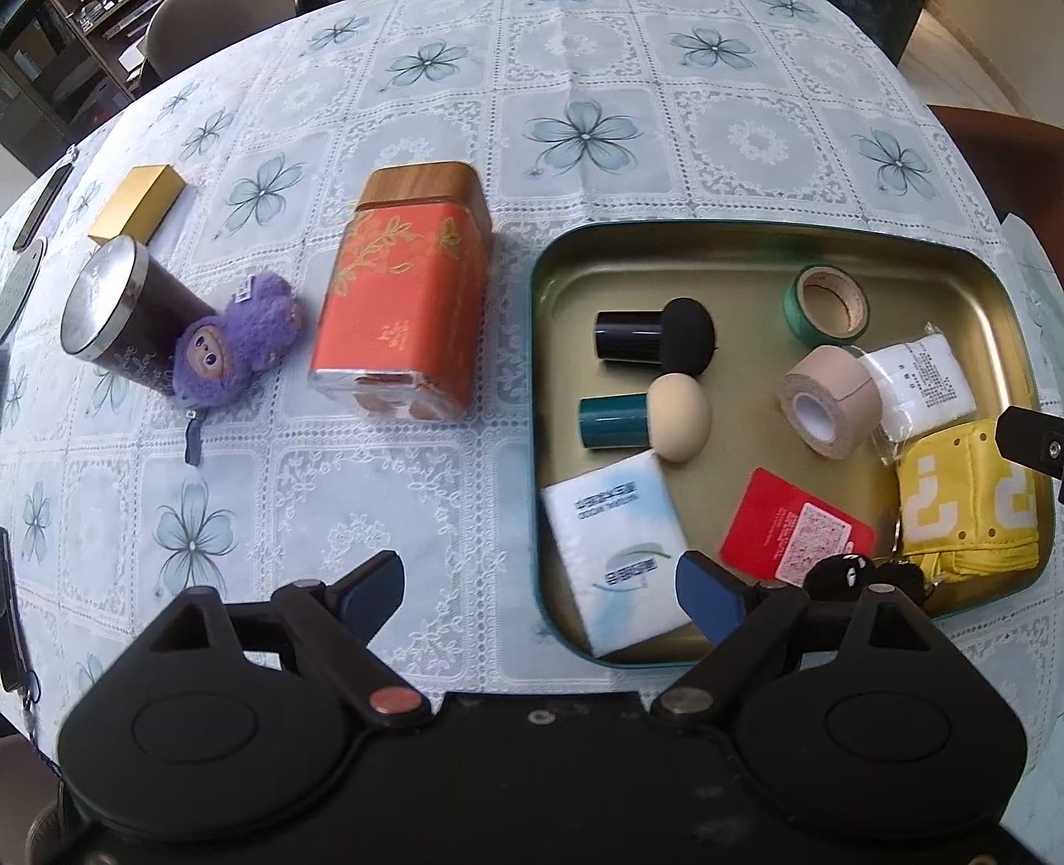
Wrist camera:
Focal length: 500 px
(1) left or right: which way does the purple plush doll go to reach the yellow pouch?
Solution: right
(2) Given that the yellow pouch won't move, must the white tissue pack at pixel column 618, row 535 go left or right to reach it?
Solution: right
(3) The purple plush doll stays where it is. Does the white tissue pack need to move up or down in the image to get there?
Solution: up
